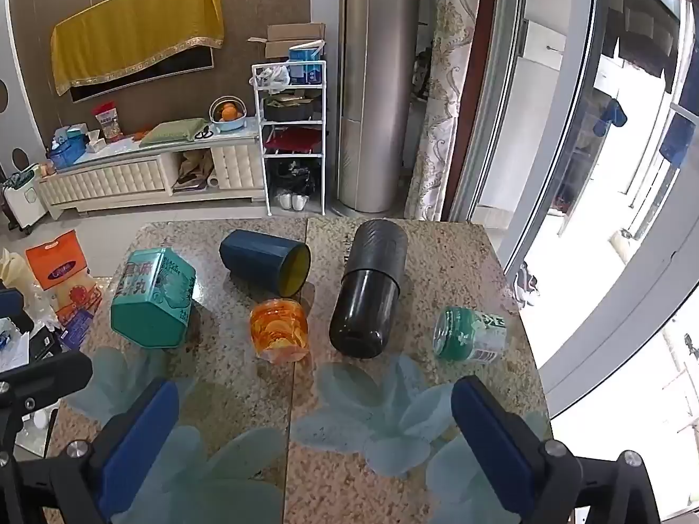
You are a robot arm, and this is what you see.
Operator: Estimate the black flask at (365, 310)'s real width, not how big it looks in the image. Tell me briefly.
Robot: roughly 0.070 meters
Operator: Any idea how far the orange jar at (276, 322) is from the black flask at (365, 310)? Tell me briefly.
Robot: I'd say 0.097 meters.
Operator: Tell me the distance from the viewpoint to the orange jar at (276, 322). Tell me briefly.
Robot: The orange jar at (276, 322) sits about 0.349 meters away.
